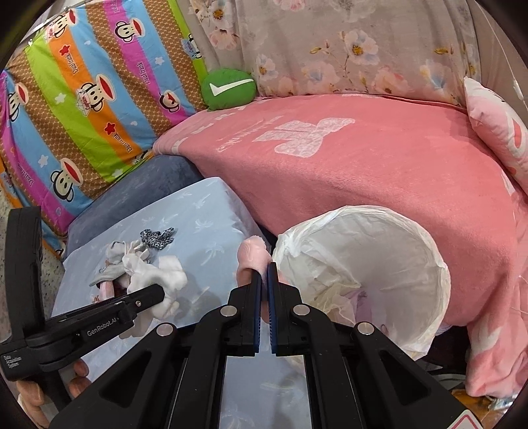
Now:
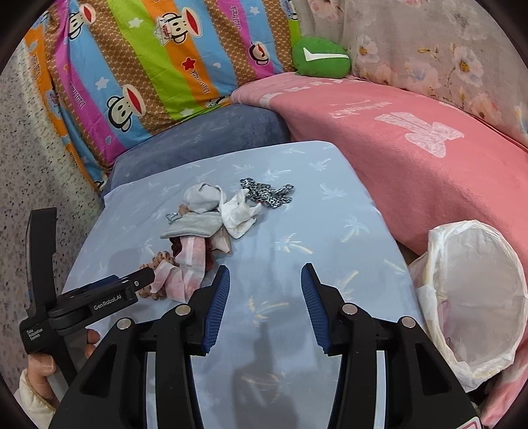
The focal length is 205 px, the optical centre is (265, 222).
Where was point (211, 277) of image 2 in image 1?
hidden
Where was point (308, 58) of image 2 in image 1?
[215, 93]
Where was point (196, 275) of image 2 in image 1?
hidden
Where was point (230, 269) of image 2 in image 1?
hidden
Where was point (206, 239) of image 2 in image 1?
[113, 282]
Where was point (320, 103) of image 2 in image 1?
[214, 139]
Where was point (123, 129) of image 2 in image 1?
[68, 199]
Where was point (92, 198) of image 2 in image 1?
[56, 266]
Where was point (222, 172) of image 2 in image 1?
[134, 227]
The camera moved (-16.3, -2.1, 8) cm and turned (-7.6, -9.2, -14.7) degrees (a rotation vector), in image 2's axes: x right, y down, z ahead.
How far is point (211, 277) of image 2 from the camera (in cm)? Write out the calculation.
In image 1: hidden, so can't triangulate
Estimated depth ≈ 25.7 cm
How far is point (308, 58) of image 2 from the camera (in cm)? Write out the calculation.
In image 1: (215, 93)
Lens distortion: too large to triangulate
Estimated depth ≈ 88.3 cm
